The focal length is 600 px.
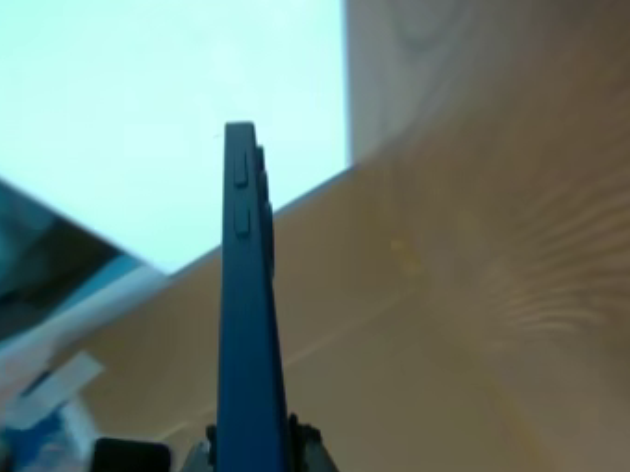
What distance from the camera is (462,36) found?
399mm

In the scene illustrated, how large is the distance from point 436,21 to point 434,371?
0.636 m

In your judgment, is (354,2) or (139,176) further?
(139,176)

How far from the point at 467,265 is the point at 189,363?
0.505m

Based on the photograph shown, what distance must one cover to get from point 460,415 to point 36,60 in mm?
768

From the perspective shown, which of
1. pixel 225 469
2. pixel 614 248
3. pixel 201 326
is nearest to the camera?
pixel 225 469

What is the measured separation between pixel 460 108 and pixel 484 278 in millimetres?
246

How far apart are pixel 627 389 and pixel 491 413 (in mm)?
468

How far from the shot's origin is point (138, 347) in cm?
98.5

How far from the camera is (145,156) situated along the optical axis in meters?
0.631

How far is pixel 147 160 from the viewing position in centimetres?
63.7

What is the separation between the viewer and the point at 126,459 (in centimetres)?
27.0

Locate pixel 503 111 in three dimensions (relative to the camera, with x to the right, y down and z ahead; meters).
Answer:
(0.119, -0.079, 0.409)

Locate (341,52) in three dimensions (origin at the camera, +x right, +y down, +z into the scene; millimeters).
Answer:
(26, -194, 657)

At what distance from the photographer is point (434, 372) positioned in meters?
0.940

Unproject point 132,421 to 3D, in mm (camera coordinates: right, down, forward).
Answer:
(-304, 309, 960)

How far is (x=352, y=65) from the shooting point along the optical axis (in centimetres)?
65.7

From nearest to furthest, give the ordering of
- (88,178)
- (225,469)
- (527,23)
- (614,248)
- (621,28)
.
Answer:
(225,469) → (621,28) → (527,23) → (614,248) → (88,178)

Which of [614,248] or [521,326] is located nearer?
[614,248]

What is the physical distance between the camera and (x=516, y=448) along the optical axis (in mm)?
912

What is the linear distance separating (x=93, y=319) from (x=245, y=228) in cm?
97.6

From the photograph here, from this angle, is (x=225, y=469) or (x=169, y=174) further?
(x=169, y=174)

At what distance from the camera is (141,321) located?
3.266ft
